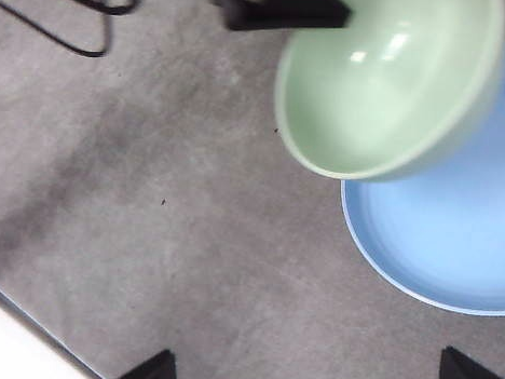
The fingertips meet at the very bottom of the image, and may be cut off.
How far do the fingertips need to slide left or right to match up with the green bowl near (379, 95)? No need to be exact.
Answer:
Right 5 cm.
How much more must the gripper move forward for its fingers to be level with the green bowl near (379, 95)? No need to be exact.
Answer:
23 cm.
